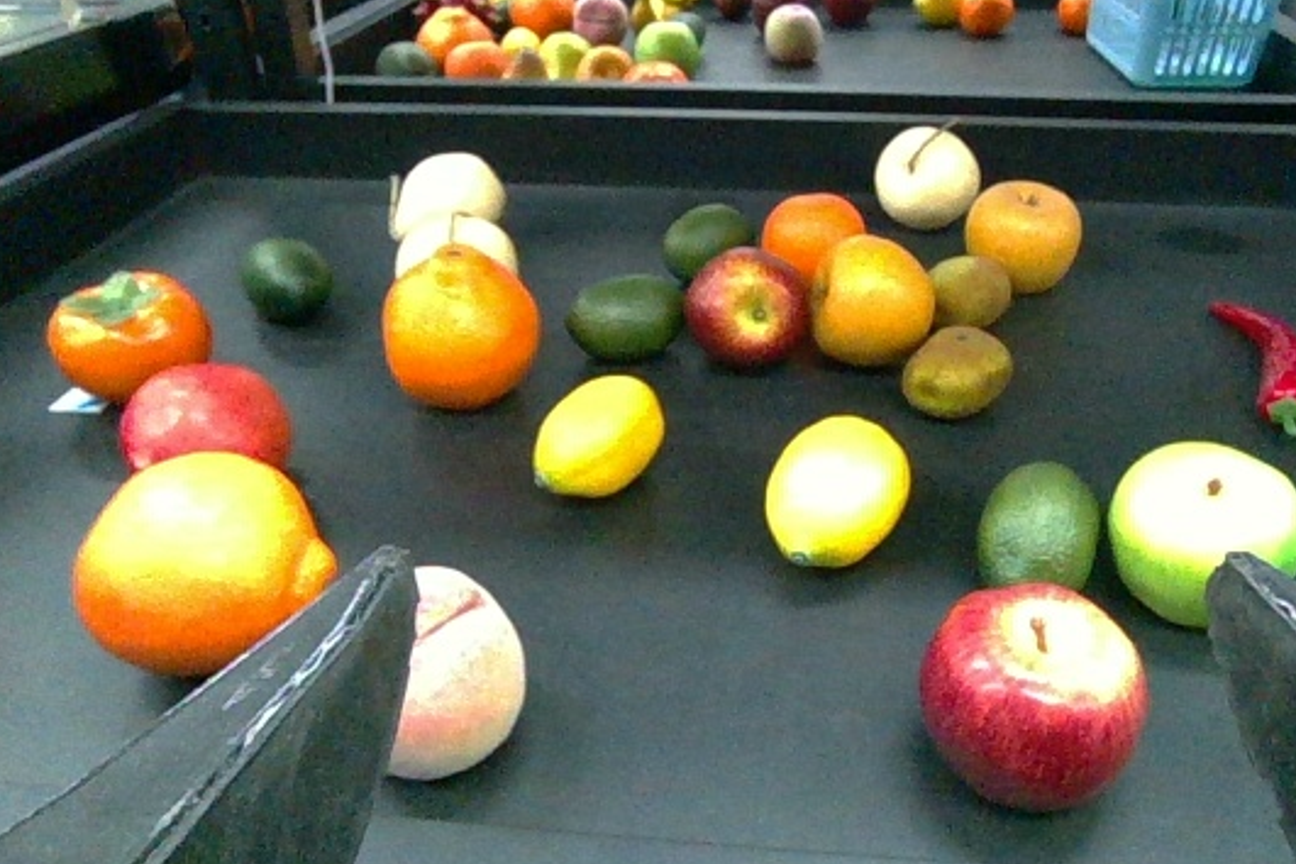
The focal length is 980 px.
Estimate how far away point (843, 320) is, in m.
0.647
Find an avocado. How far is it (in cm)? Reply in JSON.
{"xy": [1040, 525], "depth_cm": 45.8}
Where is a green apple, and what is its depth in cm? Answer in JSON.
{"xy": [1206, 530], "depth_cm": 43.2}
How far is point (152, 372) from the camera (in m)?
0.612
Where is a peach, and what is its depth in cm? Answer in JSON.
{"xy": [452, 672], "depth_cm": 35.9}
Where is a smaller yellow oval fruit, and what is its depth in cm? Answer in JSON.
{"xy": [599, 438], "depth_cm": 53.0}
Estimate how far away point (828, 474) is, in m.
0.492
